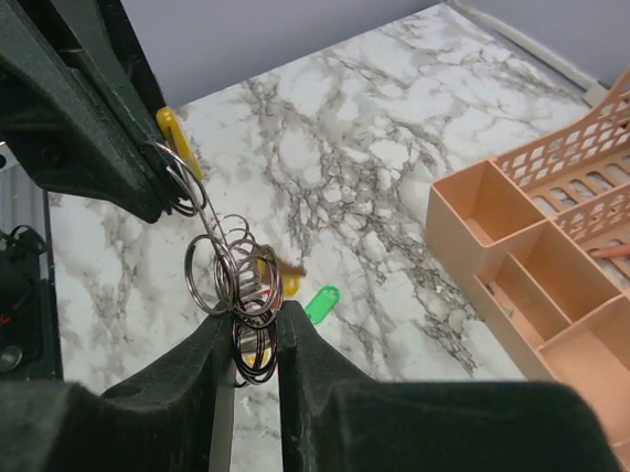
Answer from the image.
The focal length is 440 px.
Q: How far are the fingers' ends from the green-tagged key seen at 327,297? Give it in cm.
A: ~31.2cm
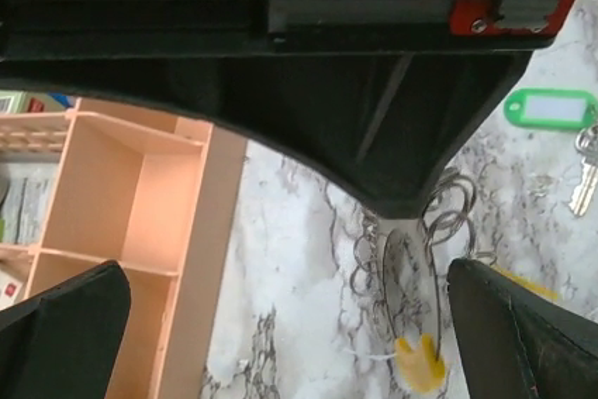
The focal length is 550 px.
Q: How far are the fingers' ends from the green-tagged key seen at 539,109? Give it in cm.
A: ~21.4cm
